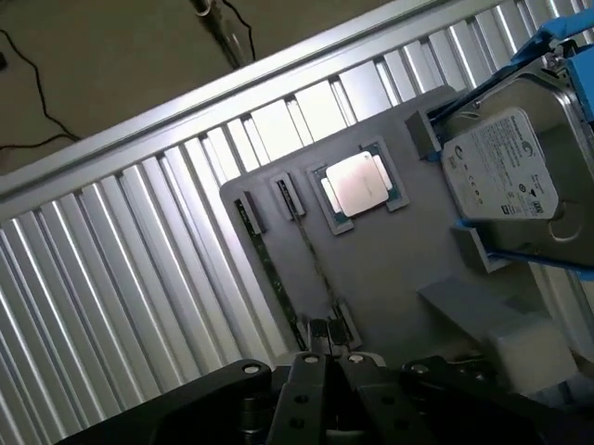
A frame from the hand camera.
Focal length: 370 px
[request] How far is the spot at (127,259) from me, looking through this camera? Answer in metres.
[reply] 0.314
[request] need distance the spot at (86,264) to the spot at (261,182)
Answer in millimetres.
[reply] 170
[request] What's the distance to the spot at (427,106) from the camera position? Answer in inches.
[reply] 10.0
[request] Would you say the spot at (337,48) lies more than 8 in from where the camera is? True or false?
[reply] True
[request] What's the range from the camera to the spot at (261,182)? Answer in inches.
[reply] 11.8
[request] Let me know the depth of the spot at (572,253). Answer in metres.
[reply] 0.180
